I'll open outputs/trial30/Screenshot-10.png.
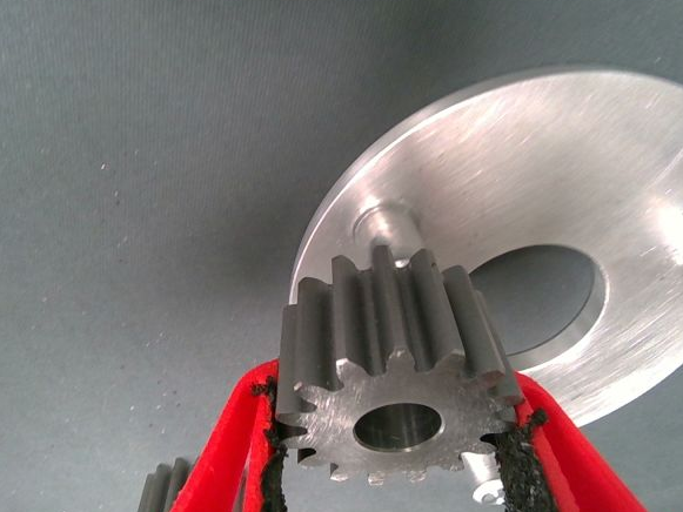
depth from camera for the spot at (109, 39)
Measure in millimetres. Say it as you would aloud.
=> Ninety-one millimetres.
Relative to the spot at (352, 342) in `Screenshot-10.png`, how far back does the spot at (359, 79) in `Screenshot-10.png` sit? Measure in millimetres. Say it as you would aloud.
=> Thirty-one millimetres.
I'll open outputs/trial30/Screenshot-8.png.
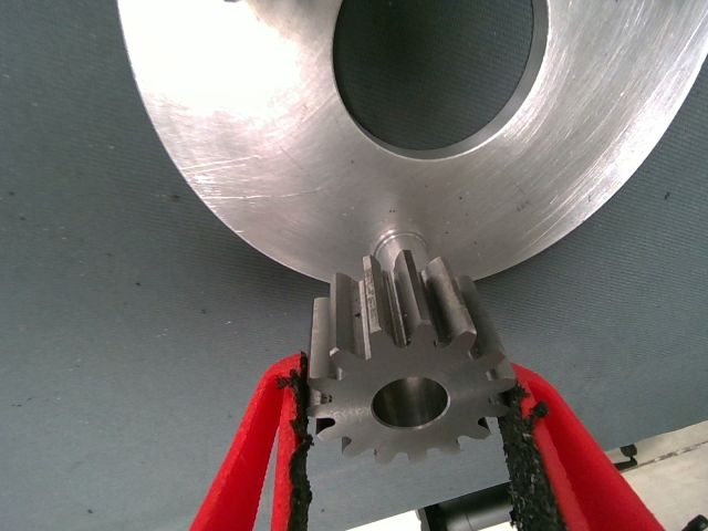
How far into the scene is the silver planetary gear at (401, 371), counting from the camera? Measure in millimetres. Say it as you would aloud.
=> Eighty millimetres.
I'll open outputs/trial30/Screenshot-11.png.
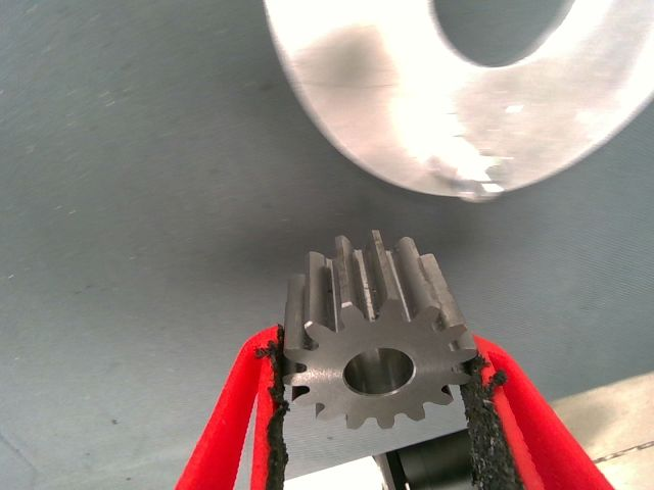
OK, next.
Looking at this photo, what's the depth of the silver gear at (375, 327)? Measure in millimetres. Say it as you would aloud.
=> Seventy-nine millimetres.
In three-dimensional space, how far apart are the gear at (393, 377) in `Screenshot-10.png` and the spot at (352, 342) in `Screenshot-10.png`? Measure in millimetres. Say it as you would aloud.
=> Eight millimetres.
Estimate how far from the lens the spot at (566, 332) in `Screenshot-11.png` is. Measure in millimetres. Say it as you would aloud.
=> One hundred ninety-nine millimetres.
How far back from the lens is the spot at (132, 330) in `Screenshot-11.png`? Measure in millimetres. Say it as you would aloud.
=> One hundred fifty-eight millimetres.
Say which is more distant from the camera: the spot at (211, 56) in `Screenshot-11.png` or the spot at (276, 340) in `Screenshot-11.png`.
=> The spot at (211, 56) in `Screenshot-11.png`.
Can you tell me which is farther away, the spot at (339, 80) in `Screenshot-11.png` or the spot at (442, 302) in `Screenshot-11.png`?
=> The spot at (339, 80) in `Screenshot-11.png`.
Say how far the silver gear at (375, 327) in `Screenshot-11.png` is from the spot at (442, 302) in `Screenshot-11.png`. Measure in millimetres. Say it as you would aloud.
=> Sixteen millimetres.
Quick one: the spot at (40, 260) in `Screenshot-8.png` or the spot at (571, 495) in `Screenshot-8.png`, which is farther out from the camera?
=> The spot at (40, 260) in `Screenshot-8.png`.
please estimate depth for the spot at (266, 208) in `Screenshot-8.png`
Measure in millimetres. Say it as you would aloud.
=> One hundred twelve millimetres.
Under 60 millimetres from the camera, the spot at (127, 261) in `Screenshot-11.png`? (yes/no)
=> No.
